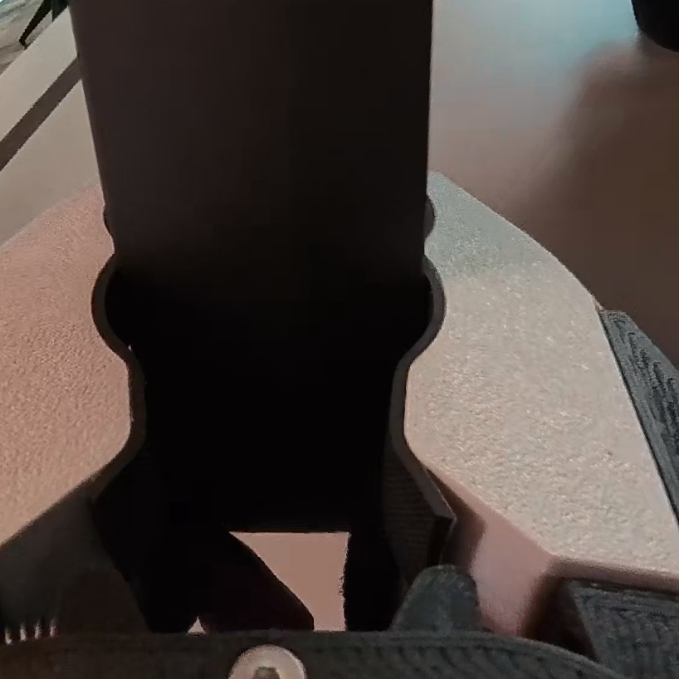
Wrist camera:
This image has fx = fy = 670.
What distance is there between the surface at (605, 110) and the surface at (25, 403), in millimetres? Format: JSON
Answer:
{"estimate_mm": 232}
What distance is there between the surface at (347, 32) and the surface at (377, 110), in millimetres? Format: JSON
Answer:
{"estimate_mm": 10}
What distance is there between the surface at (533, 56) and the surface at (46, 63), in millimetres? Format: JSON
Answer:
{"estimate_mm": 523}
